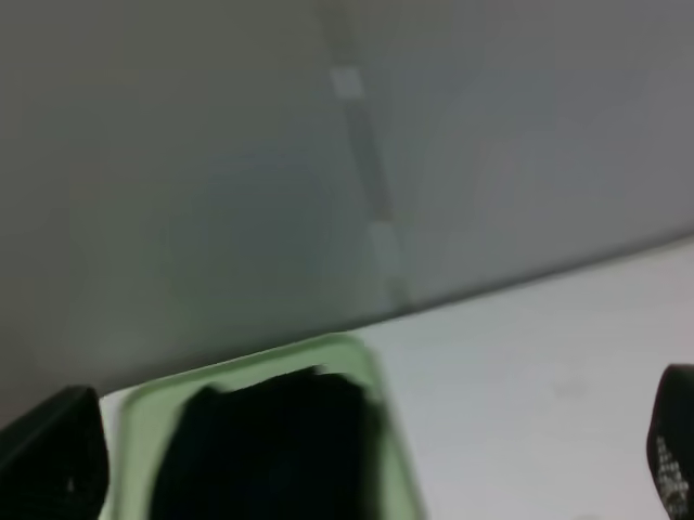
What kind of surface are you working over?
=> It is a plain, smooth white surface, like a tabletop.
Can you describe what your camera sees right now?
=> A pale green tray with a dark, black item in it sits on a white surface, in front of a plain grey panel with a faint vertical strip of darker and lighter sections. Dark shapes, likely parts of your gripper, show at the lower left and lower right edges. The view is somewhat blurry.
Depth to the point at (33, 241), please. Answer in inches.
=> 22.2
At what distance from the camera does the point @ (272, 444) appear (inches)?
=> 22.5
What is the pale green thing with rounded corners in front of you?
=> A shallow tray
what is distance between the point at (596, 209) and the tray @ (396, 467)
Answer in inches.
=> 13.6
